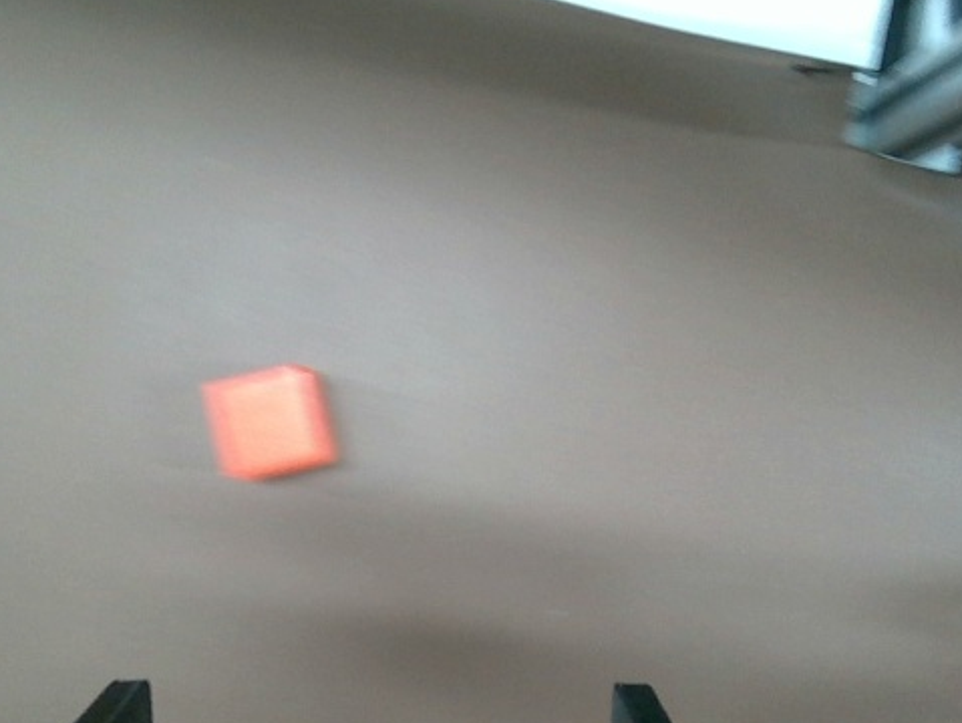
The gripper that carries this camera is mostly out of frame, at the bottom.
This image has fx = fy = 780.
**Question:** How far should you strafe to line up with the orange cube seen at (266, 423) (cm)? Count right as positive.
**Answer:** -7.4

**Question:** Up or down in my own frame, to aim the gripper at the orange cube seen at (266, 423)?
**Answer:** up

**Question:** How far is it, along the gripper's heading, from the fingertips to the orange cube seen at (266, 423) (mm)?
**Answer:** 233

